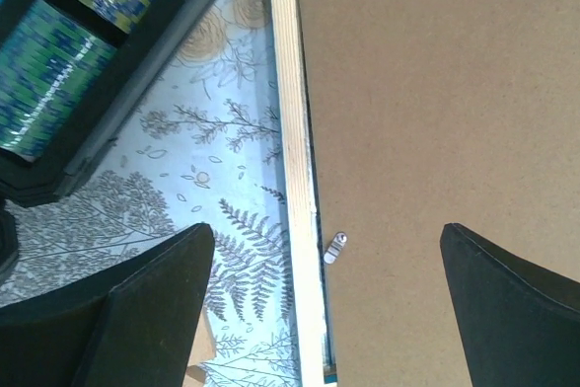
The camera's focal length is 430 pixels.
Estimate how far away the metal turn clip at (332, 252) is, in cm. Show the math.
Real size ≈ 2.5 cm
Endpoints: (325, 264), (344, 233)
Size in the image = √((344 - 325)² + (264 - 233)²) = 36 px
Distance from the camera = focal length × real size / size in the image = 430 × 2.5 / 36 = 29.9 cm
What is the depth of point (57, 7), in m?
0.195
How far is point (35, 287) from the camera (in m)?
0.267
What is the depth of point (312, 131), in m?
0.275
